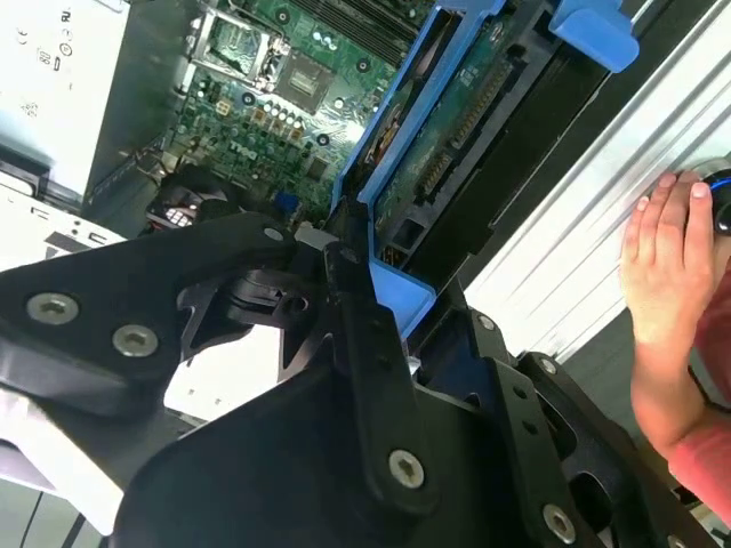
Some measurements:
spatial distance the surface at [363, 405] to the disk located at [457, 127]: 3.1 inches
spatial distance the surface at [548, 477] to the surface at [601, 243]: 19.3 inches
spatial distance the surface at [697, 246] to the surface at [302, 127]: 15.3 inches
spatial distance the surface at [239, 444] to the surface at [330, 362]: 1.0 inches
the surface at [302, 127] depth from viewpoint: 16.1 inches
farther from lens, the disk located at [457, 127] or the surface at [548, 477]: the disk located at [457, 127]
